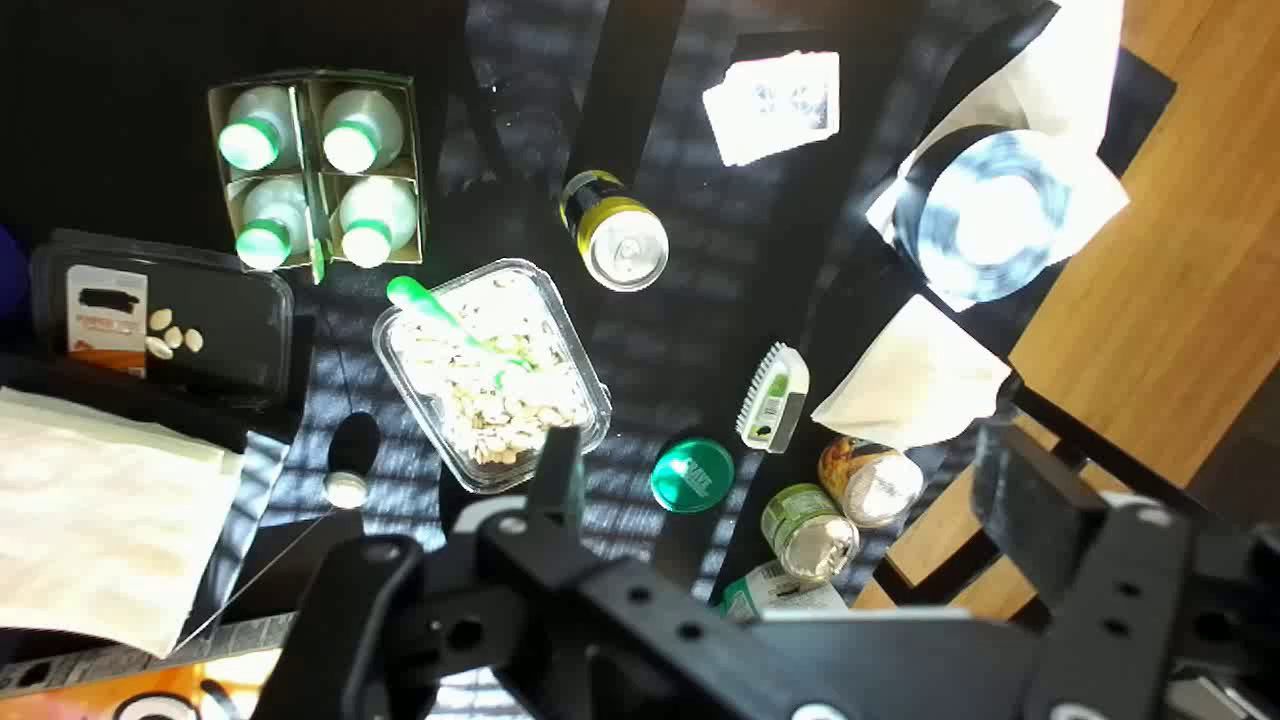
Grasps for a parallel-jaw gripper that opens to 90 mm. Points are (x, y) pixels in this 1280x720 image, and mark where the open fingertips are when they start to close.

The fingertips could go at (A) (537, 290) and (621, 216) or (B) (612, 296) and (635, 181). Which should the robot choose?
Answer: B

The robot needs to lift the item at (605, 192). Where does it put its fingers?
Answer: [[574, 274], [661, 203]]

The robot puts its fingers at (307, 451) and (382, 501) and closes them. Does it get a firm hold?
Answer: Yes

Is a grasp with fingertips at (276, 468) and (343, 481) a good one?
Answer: No

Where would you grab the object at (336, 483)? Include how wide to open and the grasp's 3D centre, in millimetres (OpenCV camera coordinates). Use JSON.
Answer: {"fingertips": [[316, 466], [381, 479]], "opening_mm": 55, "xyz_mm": [-259, 95, 642]}

